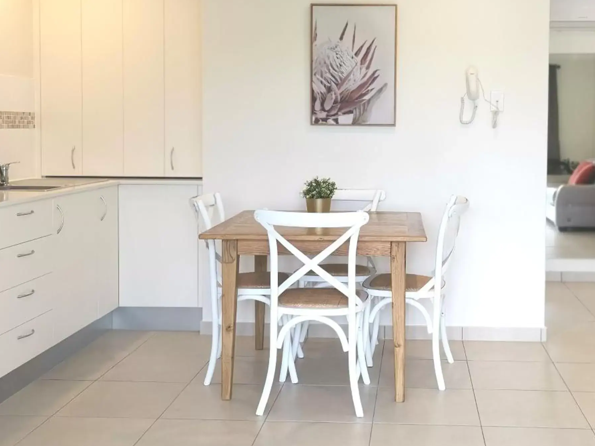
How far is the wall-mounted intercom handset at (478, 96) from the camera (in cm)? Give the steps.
Edge pixels: (472, 67), (472, 123)
Physical size ~ 32.5 cm
Apparent size = 123 - 67 = 56 px
Focal length ~ 660 px
Depth = focal length * physical size / apparent size = 660 * 32.5 / 56 = 383.0 cm
